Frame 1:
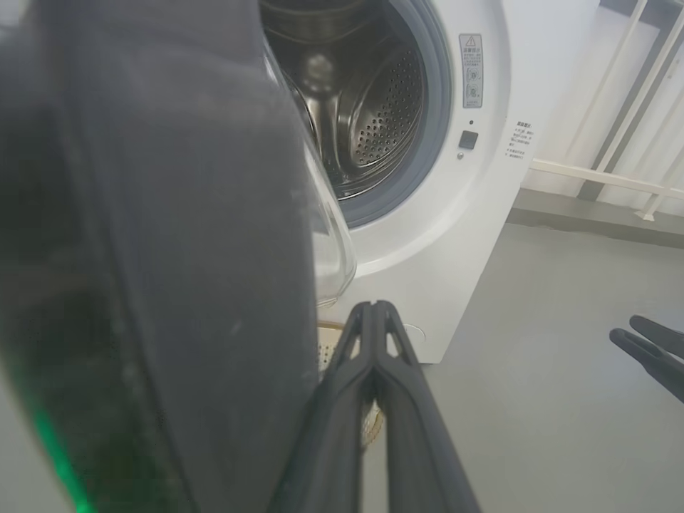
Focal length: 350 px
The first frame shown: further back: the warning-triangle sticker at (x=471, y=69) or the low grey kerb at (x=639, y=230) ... the low grey kerb
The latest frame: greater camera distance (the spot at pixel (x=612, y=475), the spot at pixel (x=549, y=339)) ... the spot at pixel (x=549, y=339)
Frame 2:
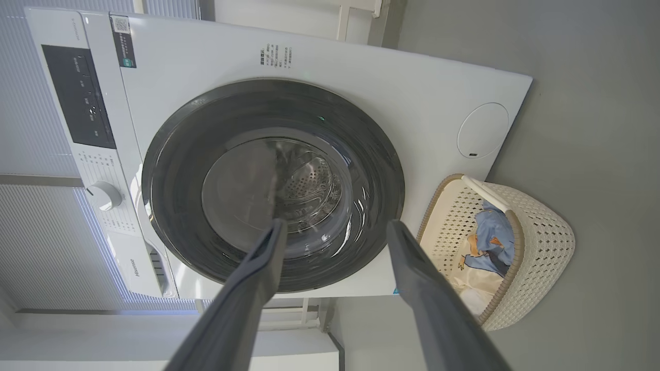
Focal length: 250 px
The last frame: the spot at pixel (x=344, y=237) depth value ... 54.2 cm
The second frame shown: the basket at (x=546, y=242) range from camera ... 35.4 cm
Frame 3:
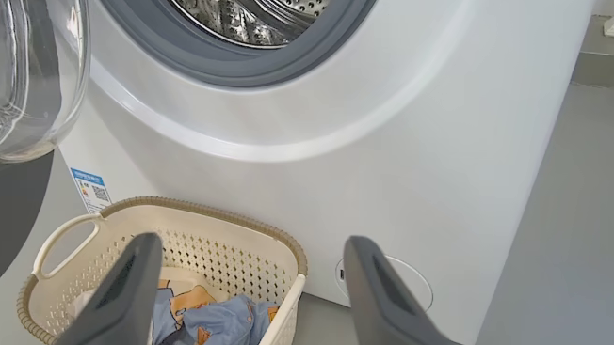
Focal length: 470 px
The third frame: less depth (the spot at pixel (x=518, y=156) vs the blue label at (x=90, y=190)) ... the spot at pixel (x=518, y=156)
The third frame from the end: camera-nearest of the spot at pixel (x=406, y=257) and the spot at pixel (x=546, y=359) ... the spot at pixel (x=406, y=257)
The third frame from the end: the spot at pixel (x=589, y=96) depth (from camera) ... 117.2 cm
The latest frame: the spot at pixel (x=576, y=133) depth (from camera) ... 90.9 cm
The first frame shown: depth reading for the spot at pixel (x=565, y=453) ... 59.4 cm
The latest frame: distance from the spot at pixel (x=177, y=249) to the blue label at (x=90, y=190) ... 18.1 cm
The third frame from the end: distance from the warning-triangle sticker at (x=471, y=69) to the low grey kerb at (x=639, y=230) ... 132.7 cm
